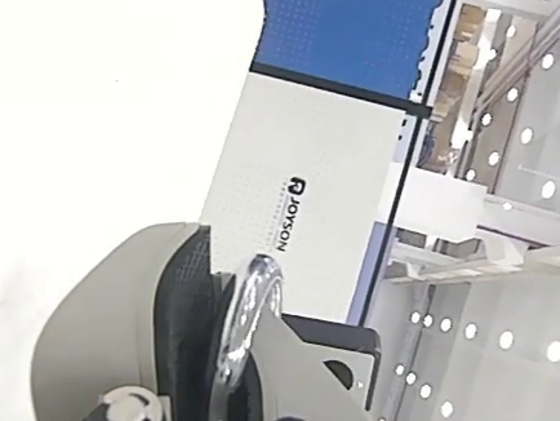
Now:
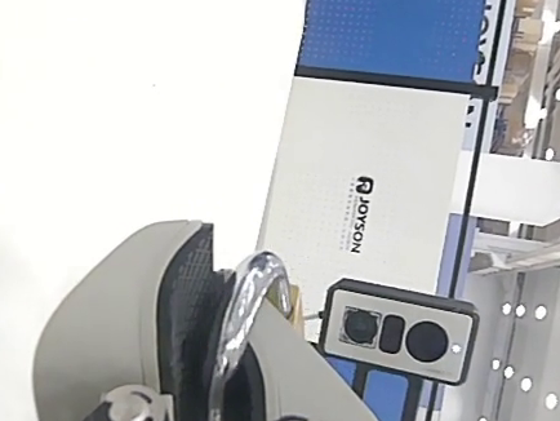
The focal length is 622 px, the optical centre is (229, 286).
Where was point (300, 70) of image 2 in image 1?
[253, 67]
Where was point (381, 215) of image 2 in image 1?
[309, 216]
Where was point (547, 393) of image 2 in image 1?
[444, 401]
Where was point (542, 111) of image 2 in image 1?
[468, 133]
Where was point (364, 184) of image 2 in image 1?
[296, 184]
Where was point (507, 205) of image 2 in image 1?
[427, 220]
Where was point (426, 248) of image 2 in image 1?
[348, 253]
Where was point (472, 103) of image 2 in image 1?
[406, 119]
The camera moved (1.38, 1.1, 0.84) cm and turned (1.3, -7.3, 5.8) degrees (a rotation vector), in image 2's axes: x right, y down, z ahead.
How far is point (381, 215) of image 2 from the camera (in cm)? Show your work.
Match in image 1: (309, 216)
Lens distortion: small
Without the rotation = (309, 216) rotated by (-1.3, 7.3, -5.8) degrees = (384, 217)
Shift in x = 384 - 381 = 3 px, too small to triangulate
Estimated depth ≈ 312.2 cm
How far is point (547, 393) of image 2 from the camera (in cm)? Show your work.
Match in image 1: (444, 401)
Lens distortion: small
Without the rotation = (444, 401) rotated by (-1.3, 7.3, -5.8) degrees = (551, 395)
Shift in x = 551 - 547 = 4 px, too small to triangulate
Estimated depth ≈ 644.5 cm
